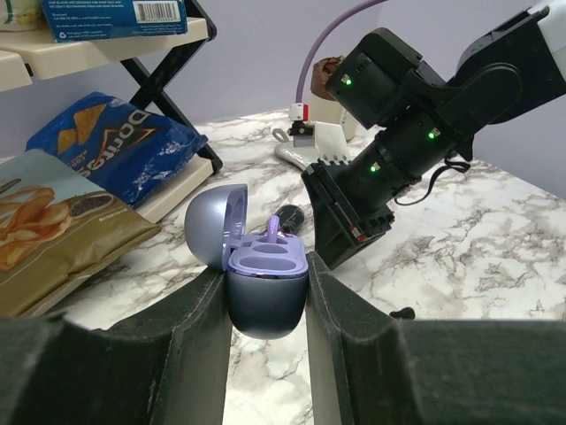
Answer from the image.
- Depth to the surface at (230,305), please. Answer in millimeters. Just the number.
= 113
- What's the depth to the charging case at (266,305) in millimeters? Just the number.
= 107
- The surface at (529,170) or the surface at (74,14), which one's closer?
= surface at (74,14)
